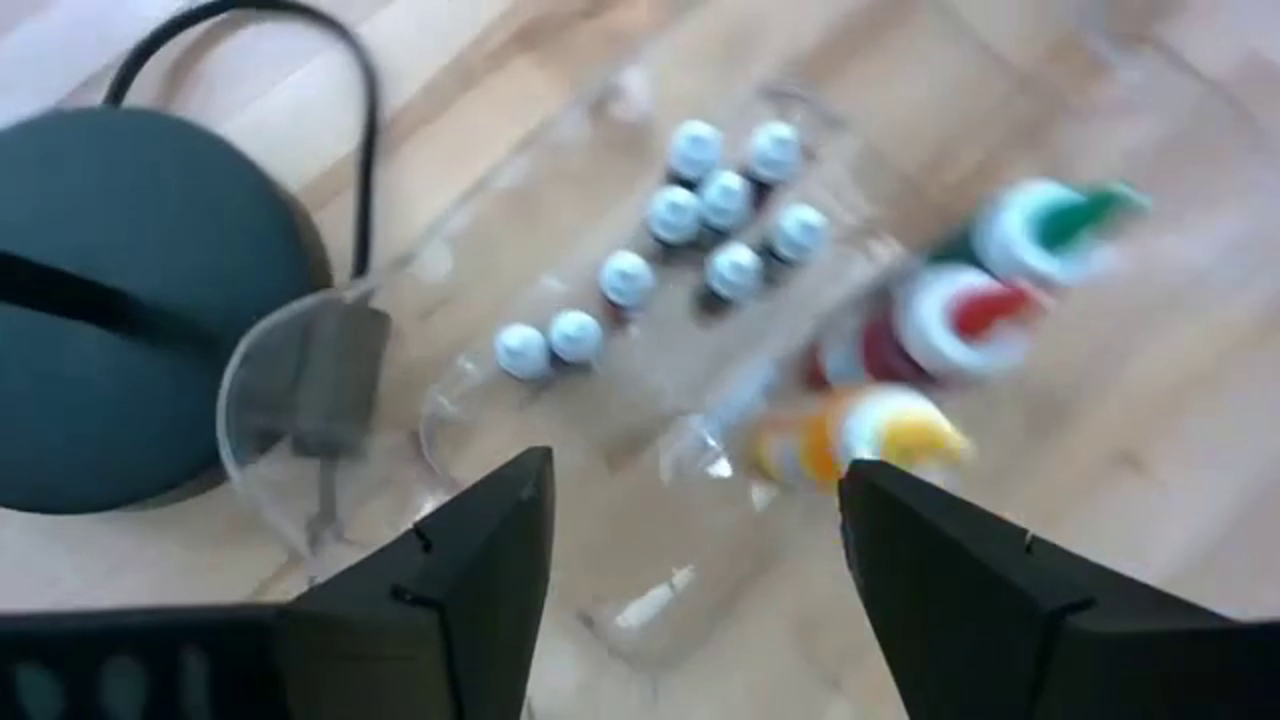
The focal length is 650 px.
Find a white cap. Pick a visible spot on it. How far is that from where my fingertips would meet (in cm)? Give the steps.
Where the fingertips would meet: at (705, 480), depth: about 11.0 cm
White cap: at (523, 353), depth: about 23.4 cm
Ahead = object depth - fingertip depth = 23.4 - 11.0 = 12.4 cm
Right of the fingertips: about -5.4 cm
Down from the fingertips: about -2.4 cm
Distance = sqrt(ahead^2 + right^2 + down^2) = sqrt(12.4^2 + (-5.4)^2 + (-2.4)^2) = 13.7 cm
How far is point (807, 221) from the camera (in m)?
0.231
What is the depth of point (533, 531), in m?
0.085
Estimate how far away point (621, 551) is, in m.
0.262
